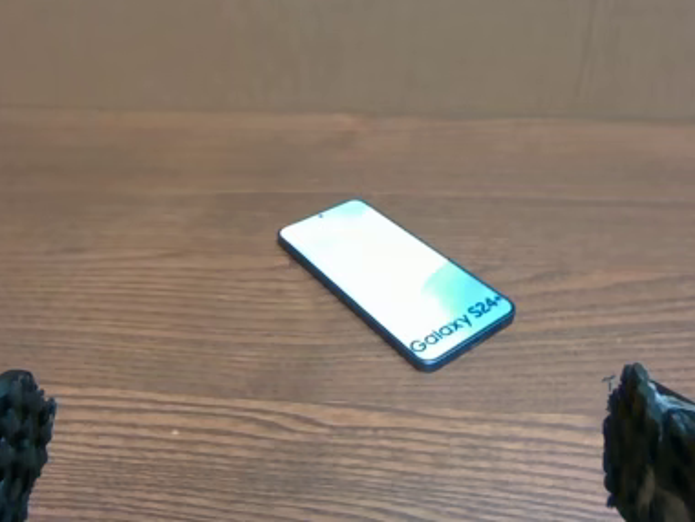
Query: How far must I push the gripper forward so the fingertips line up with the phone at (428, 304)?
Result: Around 8.5 inches forward.
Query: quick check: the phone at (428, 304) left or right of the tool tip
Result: I'd say right.
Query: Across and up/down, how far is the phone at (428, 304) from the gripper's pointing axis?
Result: It's 2.2 inches right and 5.6 inches down.
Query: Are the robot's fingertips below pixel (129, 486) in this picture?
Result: No.
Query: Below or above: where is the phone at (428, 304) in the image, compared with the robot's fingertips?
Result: The phone at (428, 304) appears above the robot's fingertips in the image.
